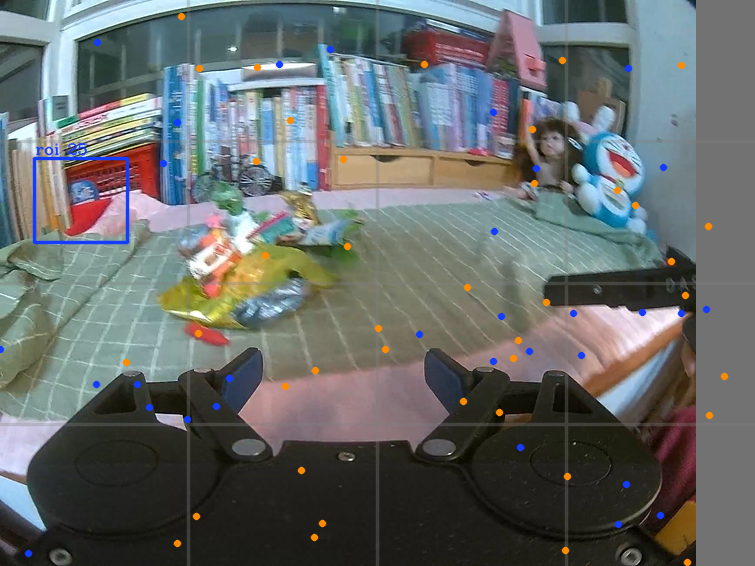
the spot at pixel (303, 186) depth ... 69.5 cm
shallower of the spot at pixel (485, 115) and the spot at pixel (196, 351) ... The spot at pixel (196, 351)
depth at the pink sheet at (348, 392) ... 20.4 cm
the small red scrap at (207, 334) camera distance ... 23.9 cm
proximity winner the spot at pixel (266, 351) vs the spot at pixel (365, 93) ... The spot at pixel (266, 351)
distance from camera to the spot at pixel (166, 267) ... 34.4 cm
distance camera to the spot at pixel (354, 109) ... 67.2 cm
